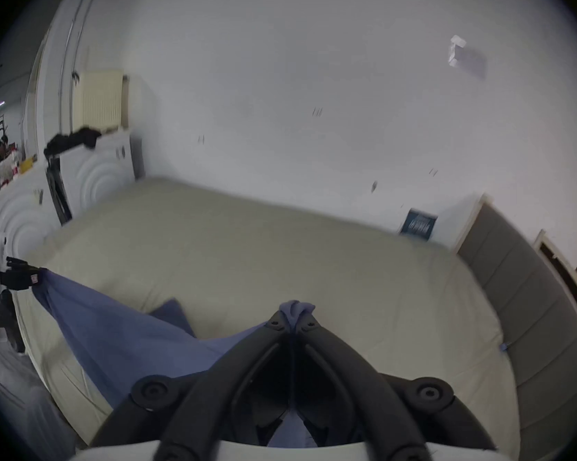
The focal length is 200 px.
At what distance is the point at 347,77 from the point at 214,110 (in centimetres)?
69.6

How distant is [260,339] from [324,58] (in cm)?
99.5

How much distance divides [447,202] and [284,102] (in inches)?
37.81

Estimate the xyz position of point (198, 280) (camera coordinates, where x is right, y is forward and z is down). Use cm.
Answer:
(-26.1, 51.7, 14.4)

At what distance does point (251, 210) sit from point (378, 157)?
0.644 m

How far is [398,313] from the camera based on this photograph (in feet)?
1.582

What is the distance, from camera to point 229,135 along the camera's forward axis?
3.088ft

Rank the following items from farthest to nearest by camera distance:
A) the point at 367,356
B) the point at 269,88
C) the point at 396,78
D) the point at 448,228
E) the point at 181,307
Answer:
the point at 448,228 > the point at 269,88 > the point at 396,78 > the point at 181,307 > the point at 367,356

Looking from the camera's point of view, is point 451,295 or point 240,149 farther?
point 240,149

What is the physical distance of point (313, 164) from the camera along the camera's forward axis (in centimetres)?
91.1

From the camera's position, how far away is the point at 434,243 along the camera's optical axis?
857 mm

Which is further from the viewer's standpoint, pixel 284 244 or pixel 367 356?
pixel 284 244

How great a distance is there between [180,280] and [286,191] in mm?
693

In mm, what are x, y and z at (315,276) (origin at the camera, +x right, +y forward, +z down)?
(83, 594, 144)

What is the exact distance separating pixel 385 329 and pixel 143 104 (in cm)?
181.3

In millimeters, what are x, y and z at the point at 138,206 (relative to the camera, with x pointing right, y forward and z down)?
(-765, 807, -121)

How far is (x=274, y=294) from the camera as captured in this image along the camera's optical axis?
52.0 cm

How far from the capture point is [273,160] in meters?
0.952

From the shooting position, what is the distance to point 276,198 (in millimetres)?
1055

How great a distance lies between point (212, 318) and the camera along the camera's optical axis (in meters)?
0.429

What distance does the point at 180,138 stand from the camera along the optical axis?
102.1cm

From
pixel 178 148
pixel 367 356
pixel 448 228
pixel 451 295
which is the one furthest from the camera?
pixel 178 148

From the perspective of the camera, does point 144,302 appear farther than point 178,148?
No
